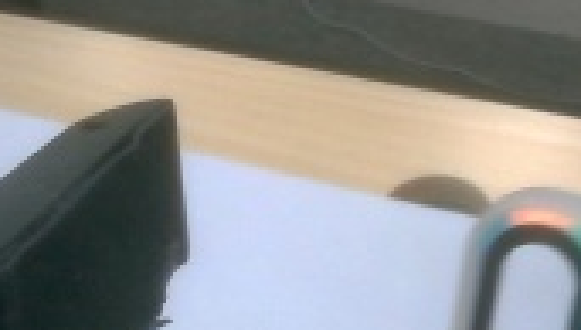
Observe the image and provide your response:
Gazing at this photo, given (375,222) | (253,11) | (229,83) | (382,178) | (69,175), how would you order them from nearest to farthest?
1. (69,175)
2. (375,222)
3. (382,178)
4. (229,83)
5. (253,11)

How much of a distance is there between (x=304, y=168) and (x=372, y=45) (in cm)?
120.9

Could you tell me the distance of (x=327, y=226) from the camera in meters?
0.304

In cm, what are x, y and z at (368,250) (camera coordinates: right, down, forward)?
(3.1, 3.3, 29.2)

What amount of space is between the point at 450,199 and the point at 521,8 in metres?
1.371

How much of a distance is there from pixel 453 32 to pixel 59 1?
904 millimetres

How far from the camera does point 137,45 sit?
0.457 metres

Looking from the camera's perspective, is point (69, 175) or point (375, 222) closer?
point (69, 175)

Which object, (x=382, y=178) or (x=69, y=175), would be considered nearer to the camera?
(x=69, y=175)

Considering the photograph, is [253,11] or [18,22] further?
[253,11]

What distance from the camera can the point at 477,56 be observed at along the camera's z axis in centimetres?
146.3

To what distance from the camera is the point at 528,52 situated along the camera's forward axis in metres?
1.452

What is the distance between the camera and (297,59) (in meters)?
1.514

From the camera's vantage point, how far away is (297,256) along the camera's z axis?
29.5 cm

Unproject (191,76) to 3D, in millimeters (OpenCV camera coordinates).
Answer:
(-53, -50, 427)

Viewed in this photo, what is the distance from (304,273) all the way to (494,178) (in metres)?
0.103

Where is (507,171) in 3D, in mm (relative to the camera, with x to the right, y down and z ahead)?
(101, 4, 334)

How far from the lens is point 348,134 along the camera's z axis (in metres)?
0.371

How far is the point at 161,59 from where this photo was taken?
1.449 ft

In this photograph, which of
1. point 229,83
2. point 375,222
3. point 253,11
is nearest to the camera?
point 375,222

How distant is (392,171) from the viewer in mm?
346

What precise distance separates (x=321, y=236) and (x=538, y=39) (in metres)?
1.317

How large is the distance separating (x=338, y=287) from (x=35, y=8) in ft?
4.431
